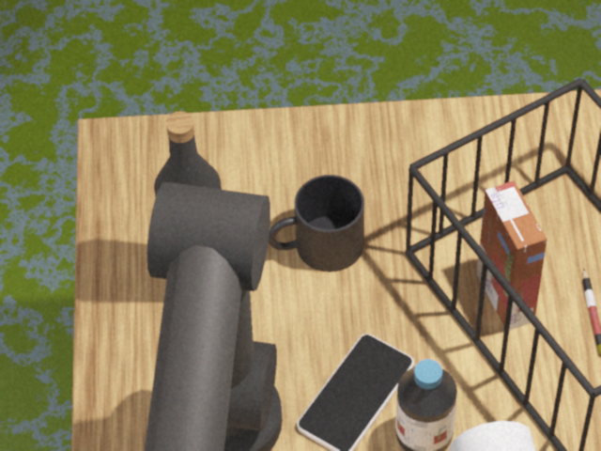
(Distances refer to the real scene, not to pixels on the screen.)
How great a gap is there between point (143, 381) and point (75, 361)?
86 mm

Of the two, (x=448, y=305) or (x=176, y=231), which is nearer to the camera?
(x=176, y=231)

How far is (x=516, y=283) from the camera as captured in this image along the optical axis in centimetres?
211.2

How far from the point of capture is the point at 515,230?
2.067 meters

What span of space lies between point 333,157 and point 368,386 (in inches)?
13.43

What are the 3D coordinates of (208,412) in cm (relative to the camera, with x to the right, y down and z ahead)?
(-8.5, 17.3, 172.4)

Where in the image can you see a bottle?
(425, 408)

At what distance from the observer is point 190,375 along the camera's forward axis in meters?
1.735

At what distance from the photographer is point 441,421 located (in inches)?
80.34

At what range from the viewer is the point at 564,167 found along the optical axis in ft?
7.605

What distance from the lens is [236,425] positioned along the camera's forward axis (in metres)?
2.037

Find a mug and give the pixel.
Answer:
(326, 224)

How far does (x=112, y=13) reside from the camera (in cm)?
362.8

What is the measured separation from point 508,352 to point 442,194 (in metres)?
0.201

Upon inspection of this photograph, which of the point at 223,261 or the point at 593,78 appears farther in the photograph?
the point at 593,78

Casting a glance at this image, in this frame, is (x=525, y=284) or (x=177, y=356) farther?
(x=525, y=284)

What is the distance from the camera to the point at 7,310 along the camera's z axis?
3.239 metres

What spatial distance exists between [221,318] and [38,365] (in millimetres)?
1460

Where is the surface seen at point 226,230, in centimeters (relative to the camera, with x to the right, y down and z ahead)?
(-7.1, 0.5, 179.6)
